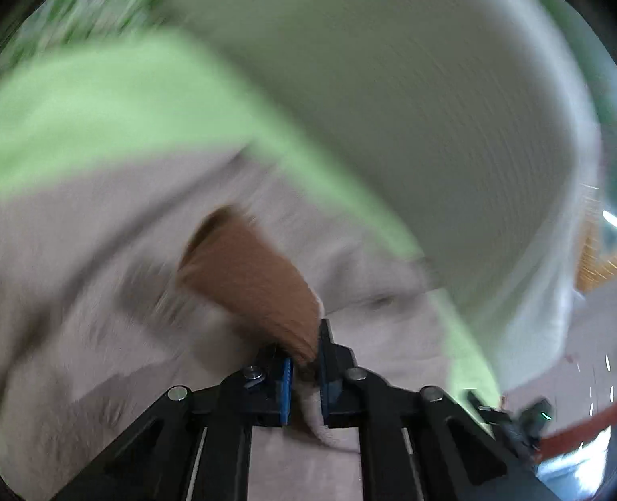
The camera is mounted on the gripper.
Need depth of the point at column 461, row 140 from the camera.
183 millimeters

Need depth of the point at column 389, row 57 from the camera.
178 millimeters

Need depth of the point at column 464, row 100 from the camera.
162 millimeters

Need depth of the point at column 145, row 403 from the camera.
83 millimeters

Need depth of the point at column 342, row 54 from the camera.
200 millimeters

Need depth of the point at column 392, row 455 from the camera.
38 millimeters

